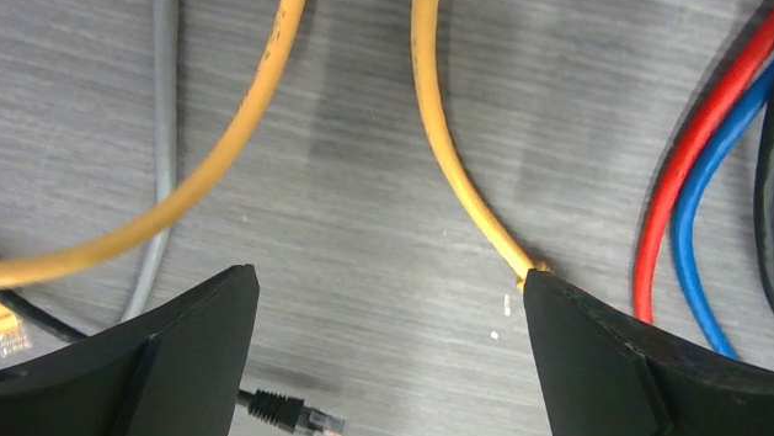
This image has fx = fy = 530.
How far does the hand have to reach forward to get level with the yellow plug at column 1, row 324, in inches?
0.9 inches more.
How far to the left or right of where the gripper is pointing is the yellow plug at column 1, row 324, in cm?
16.1 centimetres to the left, more or less.
